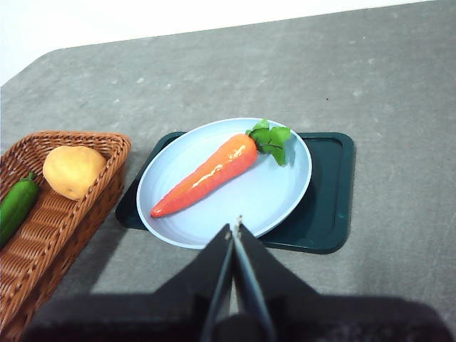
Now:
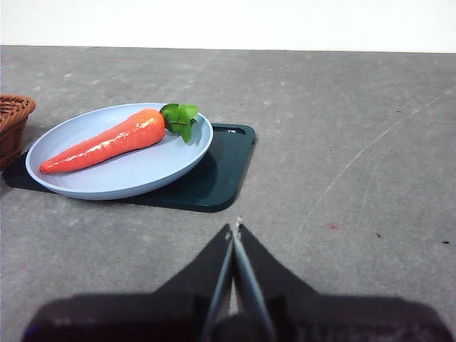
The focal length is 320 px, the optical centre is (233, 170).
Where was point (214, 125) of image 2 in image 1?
[304, 136]
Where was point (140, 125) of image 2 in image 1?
[233, 155]
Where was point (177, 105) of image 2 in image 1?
[267, 129]
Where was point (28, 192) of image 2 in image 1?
[142, 232]
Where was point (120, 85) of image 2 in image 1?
[193, 87]
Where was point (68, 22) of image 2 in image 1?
[127, 15]
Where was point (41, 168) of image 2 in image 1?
[152, 214]
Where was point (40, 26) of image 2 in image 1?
[101, 24]
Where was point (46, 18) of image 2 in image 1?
[105, 15]
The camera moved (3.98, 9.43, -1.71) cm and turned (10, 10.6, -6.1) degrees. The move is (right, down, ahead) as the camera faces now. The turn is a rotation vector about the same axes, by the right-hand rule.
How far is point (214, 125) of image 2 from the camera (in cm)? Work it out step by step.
In image 1: (304, 136)
Lens distortion: small
Without the rotation = (304, 136) rotated by (-10, -10.6, 6.1) degrees = (244, 197)
Disparity in y = 197 − 125 = 72 px
Pixels from centre = 197 − 170 = 27 px
Depth = (focal length × move down − pixels from centre × move ahead) ÷ disparity = (320 × 9.43 − 27 × (-1.71)) ÷ 72 = (3017.6 − (-46.17)) ÷ 72 = 3063.77 ÷ 72 = 42.6 cm
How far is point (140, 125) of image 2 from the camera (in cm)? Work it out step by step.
In image 1: (233, 155)
Lens distortion: small
Without the rotation = (233, 155) rotated by (-10, -10.6, 6.1) degrees = (171, 208)
Disparity in y = 208 − 125 = 83 px
Pixels from centre = 208 − 170 = 38 px
Depth = (focal length × move down − pixels from centre × move ahead) ÷ disparity = (320 × 9.43 − 38 × (-1.71)) ÷ 83 = (3017.6 − (-64.98)) ÷ 83 = 3082.58 ÷ 83 = 37.1 cm
